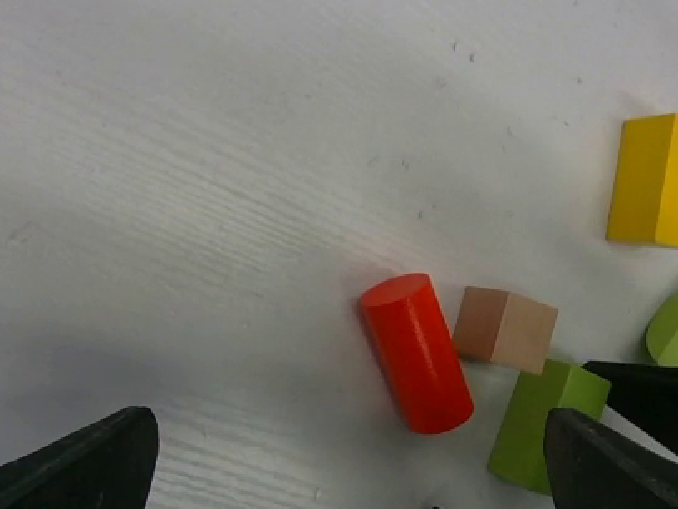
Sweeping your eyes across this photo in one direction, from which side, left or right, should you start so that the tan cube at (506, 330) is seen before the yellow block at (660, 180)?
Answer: left
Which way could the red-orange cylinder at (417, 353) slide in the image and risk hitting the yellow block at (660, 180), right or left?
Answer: right
